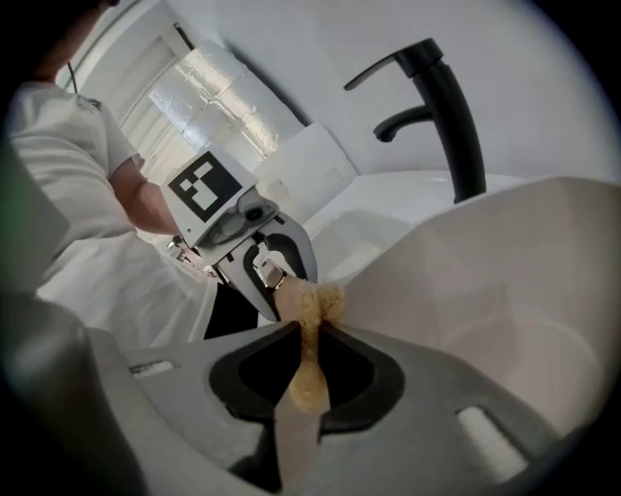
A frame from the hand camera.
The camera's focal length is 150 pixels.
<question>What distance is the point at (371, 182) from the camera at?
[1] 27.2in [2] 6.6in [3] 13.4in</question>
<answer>[3] 13.4in</answer>
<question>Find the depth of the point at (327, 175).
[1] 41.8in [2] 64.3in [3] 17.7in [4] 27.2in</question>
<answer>[3] 17.7in</answer>
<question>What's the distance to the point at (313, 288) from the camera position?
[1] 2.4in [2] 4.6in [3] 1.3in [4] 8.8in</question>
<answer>[2] 4.6in</answer>
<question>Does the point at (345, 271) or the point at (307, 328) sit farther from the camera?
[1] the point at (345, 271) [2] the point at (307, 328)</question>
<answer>[1] the point at (345, 271)</answer>
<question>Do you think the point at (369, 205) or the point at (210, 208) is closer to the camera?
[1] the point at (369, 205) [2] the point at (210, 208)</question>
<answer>[2] the point at (210, 208)</answer>
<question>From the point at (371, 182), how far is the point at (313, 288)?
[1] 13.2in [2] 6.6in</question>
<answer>[1] 13.2in</answer>
